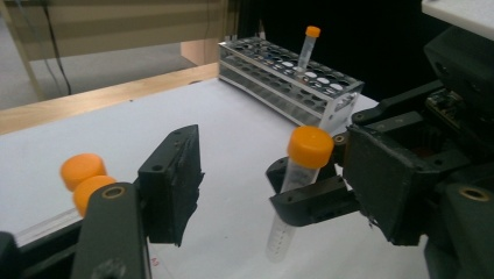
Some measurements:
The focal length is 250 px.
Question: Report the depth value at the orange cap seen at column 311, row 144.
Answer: It's roughly 11.9 centimeters from the lens.

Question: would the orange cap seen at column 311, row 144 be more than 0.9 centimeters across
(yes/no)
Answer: yes

